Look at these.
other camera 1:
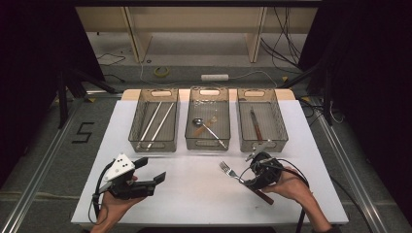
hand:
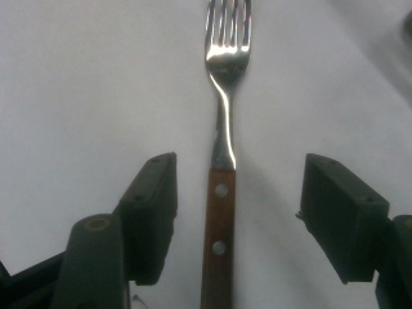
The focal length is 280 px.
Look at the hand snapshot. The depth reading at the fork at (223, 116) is 14.7 centimetres.
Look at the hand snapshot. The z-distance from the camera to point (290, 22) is 15.0 centimetres.
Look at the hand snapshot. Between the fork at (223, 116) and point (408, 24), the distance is 11.0 centimetres.
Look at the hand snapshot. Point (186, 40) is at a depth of 15.3 centimetres.
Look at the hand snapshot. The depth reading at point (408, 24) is 14.4 centimetres.
